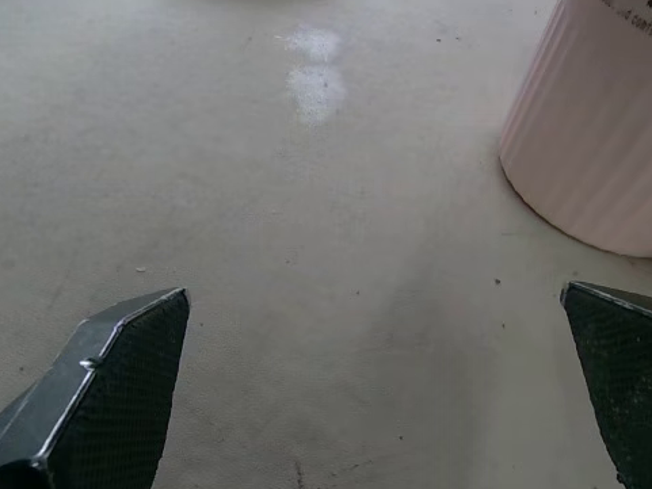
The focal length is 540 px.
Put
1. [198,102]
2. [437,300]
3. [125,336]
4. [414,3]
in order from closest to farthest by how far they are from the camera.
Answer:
[125,336], [437,300], [198,102], [414,3]

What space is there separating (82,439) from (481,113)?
0.17 meters

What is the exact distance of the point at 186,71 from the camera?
0.614ft

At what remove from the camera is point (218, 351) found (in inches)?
4.85

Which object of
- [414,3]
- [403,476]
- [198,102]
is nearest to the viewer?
[403,476]

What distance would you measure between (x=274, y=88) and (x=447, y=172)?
0.07 m

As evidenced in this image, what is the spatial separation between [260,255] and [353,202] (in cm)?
3.3

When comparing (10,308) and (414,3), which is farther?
(414,3)

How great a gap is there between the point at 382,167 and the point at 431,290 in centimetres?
4.7

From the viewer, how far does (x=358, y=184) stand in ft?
0.53

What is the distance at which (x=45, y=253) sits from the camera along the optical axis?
13.4cm

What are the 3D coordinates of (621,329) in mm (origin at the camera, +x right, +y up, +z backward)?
(46, -13, -83)

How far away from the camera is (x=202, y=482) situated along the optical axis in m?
0.10

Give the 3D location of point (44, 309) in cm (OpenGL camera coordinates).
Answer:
(-6.6, -1.5, -12.4)

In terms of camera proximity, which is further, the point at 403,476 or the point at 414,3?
the point at 414,3

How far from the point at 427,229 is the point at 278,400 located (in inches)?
2.62

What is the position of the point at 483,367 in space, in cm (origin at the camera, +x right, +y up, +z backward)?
(3.8, -3.0, -12.8)

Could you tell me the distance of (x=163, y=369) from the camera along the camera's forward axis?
8.7 centimetres

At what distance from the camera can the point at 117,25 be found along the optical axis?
19.9 centimetres

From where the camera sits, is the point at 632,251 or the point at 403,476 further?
the point at 632,251

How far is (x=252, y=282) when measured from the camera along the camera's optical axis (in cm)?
13.6

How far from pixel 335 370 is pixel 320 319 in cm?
1.4

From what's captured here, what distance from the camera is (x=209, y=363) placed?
0.12 m
